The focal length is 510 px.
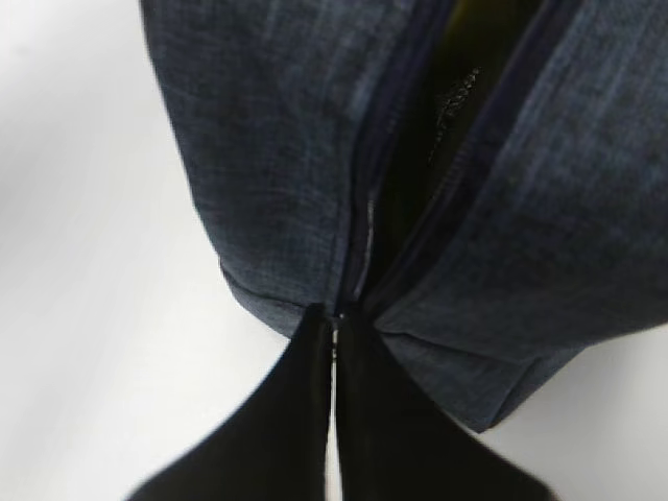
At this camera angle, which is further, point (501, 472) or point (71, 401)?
point (71, 401)

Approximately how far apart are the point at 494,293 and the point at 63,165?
0.26 m

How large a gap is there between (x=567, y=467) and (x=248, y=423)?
0.18 metres

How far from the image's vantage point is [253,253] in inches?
4.96

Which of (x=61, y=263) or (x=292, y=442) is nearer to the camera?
(x=292, y=442)

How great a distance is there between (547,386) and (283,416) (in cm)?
17.9

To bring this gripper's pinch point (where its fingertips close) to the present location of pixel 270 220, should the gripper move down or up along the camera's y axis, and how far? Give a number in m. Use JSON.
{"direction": "up", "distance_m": 0.028}

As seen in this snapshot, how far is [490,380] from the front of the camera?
0.16 meters

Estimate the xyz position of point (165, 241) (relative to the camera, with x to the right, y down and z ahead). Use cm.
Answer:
(-8.6, 0.5, 25.8)

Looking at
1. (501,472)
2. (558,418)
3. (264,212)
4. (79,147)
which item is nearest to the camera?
(501,472)

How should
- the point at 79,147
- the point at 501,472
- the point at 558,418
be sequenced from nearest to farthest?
the point at 501,472 < the point at 558,418 < the point at 79,147

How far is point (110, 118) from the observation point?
293 mm

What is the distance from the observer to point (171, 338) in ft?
0.78

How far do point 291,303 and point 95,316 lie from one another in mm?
143

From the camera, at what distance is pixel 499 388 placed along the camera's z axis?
16.6 cm

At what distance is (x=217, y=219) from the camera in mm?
117

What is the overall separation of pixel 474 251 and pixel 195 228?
19.6 cm

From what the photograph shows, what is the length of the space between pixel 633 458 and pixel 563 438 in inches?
1.07

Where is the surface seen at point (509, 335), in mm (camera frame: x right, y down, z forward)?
(39, 24, 116)

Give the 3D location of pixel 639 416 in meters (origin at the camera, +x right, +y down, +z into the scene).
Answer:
(0.124, 0.076, 0.212)

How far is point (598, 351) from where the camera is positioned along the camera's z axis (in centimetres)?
22.4

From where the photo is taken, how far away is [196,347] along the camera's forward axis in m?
0.23

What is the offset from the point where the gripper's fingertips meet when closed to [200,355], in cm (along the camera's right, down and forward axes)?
(-6.0, 3.1, 11.2)

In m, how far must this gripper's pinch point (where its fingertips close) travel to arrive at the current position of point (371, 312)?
0.01

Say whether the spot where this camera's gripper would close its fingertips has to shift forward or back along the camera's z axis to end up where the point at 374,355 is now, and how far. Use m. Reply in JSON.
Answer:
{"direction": "back", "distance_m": 0.029}

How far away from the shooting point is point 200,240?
25.8 cm

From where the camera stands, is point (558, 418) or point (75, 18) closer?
point (558, 418)
